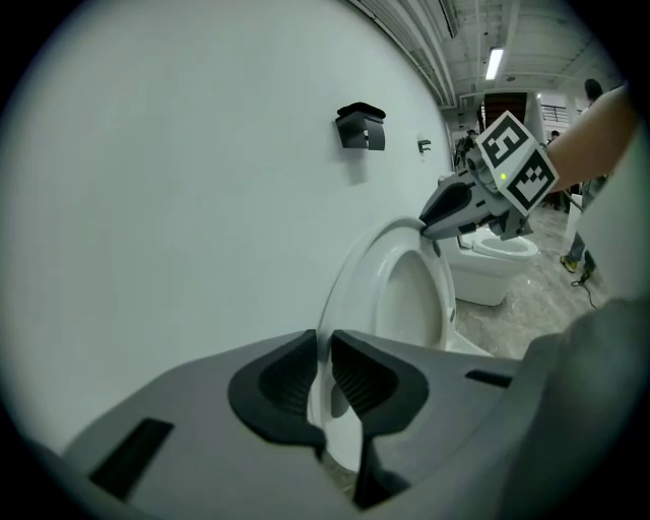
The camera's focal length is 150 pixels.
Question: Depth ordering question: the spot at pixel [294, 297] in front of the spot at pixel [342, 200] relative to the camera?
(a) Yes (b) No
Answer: a

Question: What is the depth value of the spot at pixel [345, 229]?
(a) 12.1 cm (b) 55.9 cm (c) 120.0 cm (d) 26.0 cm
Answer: b

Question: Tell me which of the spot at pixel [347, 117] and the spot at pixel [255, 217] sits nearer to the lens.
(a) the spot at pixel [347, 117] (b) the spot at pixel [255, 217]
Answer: b

